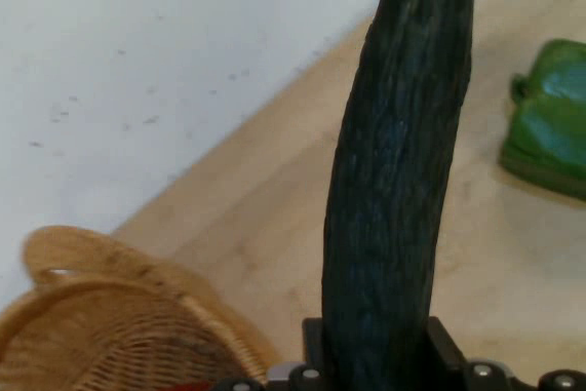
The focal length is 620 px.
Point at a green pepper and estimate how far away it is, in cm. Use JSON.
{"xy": [543, 149], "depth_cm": 30.9}
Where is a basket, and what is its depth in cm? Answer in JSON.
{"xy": [117, 325], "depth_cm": 44.9}
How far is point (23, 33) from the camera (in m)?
0.554
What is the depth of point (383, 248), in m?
0.154
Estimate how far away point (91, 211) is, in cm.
50.6
